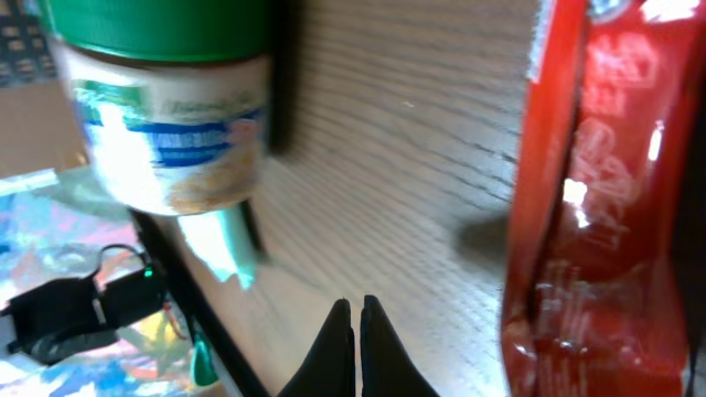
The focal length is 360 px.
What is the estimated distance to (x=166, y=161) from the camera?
0.384 ft

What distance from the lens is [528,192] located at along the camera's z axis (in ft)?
0.245

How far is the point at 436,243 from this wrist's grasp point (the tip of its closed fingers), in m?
0.035

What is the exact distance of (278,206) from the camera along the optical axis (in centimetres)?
18.1

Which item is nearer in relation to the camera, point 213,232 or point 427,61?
point 427,61

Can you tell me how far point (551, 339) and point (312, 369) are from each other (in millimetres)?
52

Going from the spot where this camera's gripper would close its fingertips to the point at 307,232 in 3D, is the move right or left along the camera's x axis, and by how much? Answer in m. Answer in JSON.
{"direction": "left", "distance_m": 0.019}

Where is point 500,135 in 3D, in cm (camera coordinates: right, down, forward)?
(3.4, -1.4, 7.9)

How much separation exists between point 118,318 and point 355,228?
1.461 ft

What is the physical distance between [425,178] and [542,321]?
4.5 centimetres

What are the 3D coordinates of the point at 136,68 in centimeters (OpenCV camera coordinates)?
(-5.9, -3.5, 9.8)

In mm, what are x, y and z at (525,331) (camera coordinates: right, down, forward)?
(41, 31, 82)

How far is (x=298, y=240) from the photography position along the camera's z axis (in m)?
0.176

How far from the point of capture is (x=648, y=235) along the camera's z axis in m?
0.061

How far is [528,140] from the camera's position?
7.2 cm

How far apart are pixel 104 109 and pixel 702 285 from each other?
146 millimetres

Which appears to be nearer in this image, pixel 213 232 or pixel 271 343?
pixel 213 232

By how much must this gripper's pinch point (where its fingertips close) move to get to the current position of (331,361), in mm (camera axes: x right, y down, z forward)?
(-3, -5, -30)

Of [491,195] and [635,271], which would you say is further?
[491,195]

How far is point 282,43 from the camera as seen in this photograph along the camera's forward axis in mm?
133

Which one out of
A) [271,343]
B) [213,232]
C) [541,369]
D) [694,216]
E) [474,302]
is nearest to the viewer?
[694,216]

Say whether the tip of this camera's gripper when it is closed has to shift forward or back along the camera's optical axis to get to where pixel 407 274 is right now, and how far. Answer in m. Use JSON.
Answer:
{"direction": "forward", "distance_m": 0.025}

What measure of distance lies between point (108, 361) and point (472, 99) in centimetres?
146.2

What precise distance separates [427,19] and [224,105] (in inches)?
2.63

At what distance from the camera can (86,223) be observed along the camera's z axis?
93.5 centimetres

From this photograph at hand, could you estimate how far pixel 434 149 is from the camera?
95 mm

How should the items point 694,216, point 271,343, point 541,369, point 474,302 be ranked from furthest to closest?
point 271,343 → point 474,302 → point 541,369 → point 694,216
